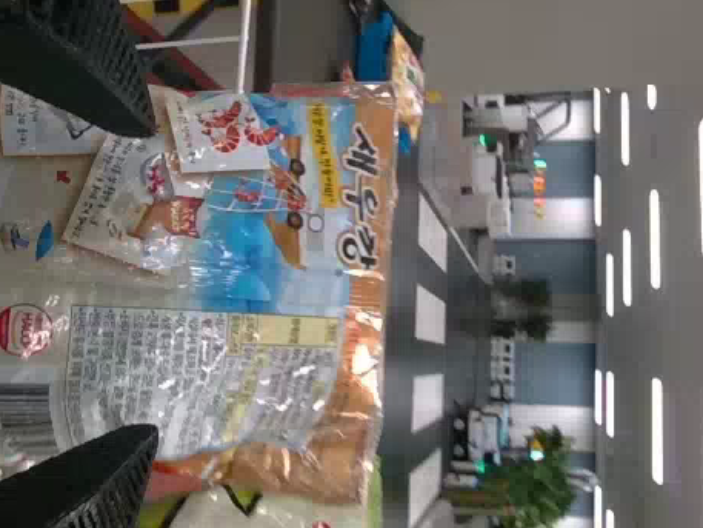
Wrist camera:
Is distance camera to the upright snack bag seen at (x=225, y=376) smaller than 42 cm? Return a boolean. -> True
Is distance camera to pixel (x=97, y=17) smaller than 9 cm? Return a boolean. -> False
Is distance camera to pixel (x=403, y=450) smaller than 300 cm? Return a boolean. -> False
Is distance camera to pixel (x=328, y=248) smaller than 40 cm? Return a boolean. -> True
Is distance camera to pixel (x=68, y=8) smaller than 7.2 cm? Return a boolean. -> False
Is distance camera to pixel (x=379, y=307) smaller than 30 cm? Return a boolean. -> True
